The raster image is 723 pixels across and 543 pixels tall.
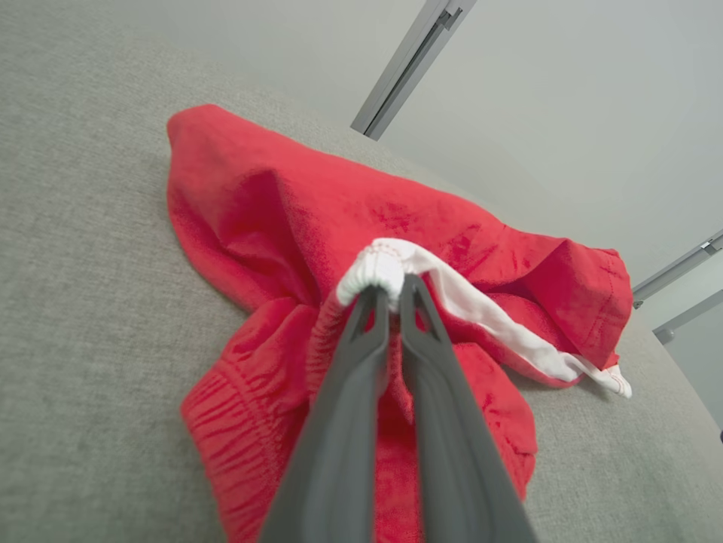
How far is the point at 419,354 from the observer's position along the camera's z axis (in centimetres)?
7.5

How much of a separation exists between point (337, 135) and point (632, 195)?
848mm

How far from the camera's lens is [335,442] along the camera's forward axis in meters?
0.061

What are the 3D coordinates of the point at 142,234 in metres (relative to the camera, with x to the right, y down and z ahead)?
(-0.090, -0.015, 0.161)

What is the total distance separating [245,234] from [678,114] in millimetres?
933

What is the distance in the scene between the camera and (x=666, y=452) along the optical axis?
0.285 metres

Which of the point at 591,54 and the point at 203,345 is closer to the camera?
the point at 203,345

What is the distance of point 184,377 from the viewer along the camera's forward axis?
13.7cm

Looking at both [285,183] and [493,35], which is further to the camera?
[493,35]

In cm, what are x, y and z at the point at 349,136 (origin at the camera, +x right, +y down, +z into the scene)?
(-1.0, -12.4, 33.8)

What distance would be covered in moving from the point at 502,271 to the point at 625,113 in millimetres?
722

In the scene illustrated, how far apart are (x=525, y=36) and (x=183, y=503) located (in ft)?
2.399

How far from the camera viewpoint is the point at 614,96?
2.137 feet

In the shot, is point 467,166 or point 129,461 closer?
point 129,461

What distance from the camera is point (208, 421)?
0.108 meters

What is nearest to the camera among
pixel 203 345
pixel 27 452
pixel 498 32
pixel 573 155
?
pixel 27 452

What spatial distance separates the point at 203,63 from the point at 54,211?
203 millimetres

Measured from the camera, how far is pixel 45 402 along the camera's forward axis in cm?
11.4

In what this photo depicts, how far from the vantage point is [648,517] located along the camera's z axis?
0.733 ft

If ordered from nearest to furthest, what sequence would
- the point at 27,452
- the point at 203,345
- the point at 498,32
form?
the point at 27,452 < the point at 203,345 < the point at 498,32

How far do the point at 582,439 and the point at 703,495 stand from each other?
0.572 feet

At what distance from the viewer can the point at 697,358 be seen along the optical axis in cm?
96.7

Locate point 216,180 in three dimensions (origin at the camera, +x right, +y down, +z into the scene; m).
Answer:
(-0.055, -0.035, 0.146)
